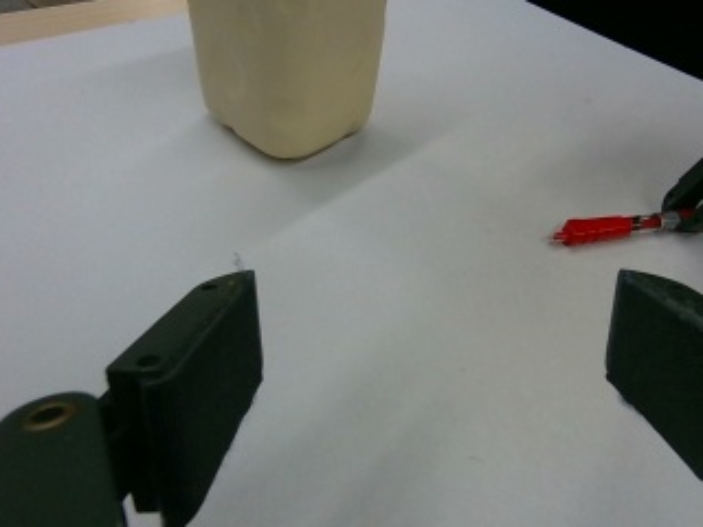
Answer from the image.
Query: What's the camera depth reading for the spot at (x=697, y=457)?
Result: It's 7.1 cm away.
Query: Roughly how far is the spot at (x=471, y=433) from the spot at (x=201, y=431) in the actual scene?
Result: They're about 13.4 cm apart.
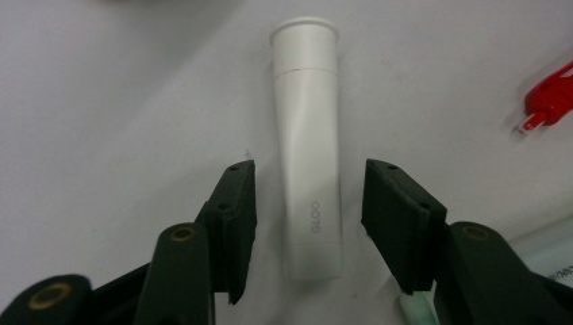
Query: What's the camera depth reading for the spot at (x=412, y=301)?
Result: It's 10.5 cm away.
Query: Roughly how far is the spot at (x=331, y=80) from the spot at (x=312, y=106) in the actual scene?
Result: They're about 1.3 cm apart.
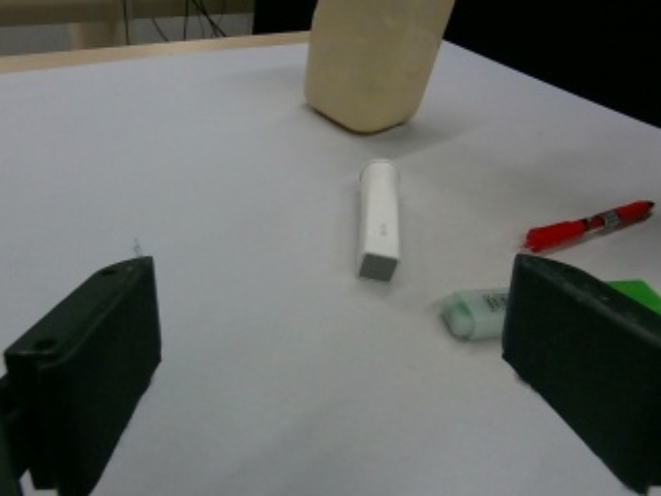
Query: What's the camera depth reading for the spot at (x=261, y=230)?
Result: It's 25.5 cm away.
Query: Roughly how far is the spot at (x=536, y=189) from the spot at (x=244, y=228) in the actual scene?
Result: They're about 23.3 cm apart.
